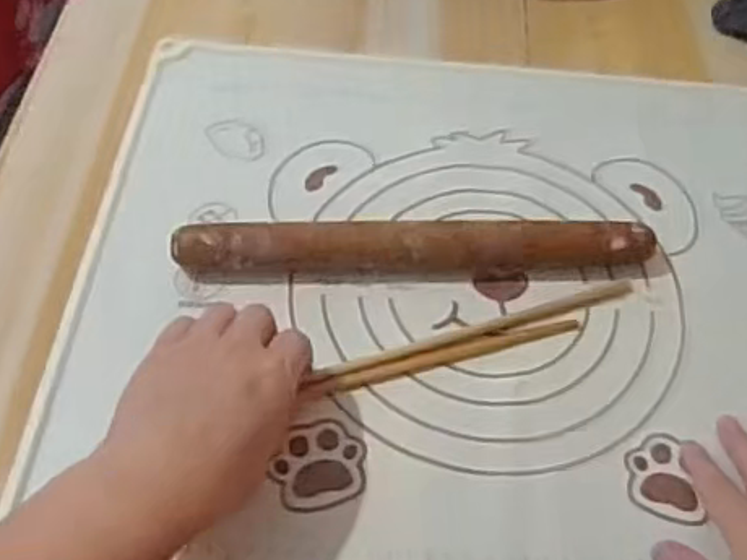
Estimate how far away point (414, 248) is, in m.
0.54
